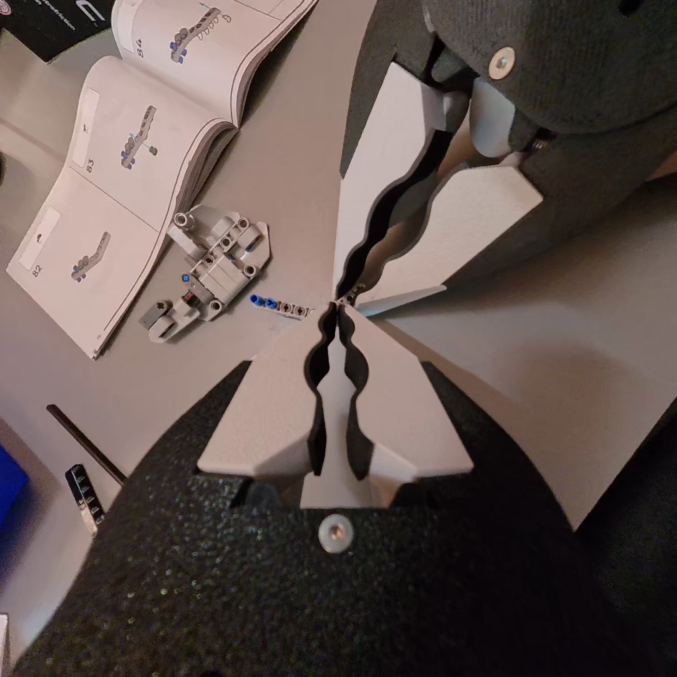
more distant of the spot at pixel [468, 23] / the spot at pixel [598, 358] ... the spot at pixel [598, 358]
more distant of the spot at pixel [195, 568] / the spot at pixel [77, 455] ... the spot at pixel [77, 455]
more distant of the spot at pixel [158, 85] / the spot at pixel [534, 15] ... the spot at pixel [158, 85]
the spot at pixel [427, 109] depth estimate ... 0.09 m
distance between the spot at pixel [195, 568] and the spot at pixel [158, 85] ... 0.28 m
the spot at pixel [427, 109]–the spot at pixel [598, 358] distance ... 0.14 m
